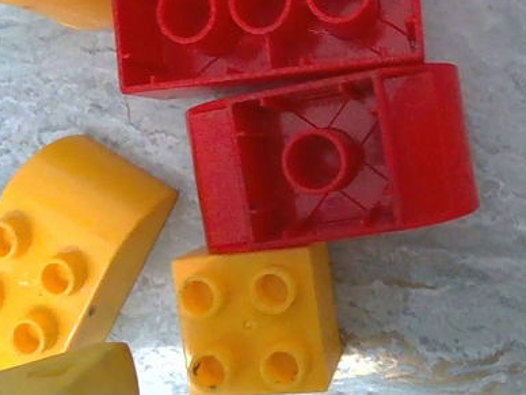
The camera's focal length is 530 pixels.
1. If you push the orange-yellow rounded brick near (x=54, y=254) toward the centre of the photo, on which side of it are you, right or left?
Left
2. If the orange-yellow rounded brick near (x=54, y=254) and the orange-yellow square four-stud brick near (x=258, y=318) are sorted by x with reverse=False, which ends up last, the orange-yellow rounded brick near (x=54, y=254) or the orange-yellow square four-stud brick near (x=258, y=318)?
The orange-yellow square four-stud brick
